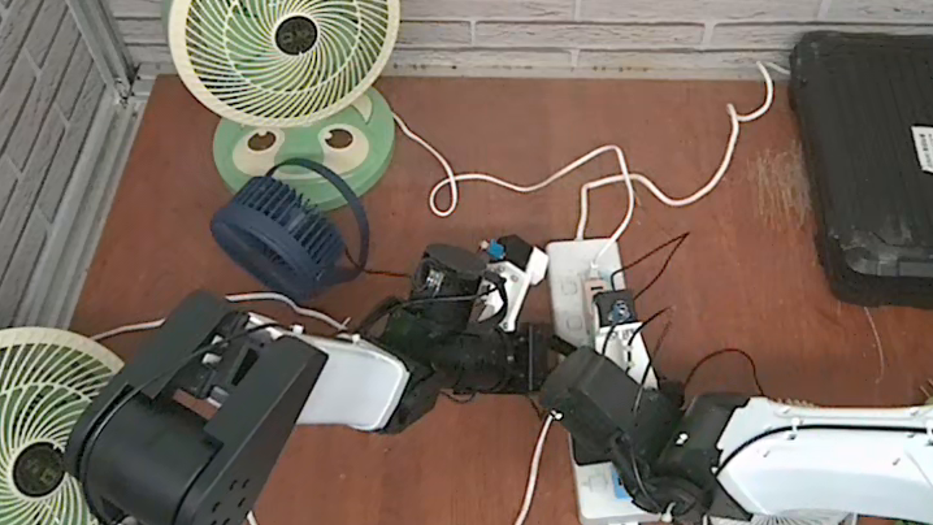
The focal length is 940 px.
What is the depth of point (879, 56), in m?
1.152
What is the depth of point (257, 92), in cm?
96.1
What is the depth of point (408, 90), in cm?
121.7
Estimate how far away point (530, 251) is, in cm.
90.3
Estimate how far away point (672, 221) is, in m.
1.084
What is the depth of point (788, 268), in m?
1.044
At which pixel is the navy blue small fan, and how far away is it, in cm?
(277, 239), 92.3 cm
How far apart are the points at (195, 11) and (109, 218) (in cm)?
33.4
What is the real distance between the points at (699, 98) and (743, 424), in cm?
63.8
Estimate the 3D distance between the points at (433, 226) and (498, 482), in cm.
30.6
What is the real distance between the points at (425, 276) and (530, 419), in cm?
23.8
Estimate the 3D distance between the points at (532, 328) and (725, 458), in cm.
26.6
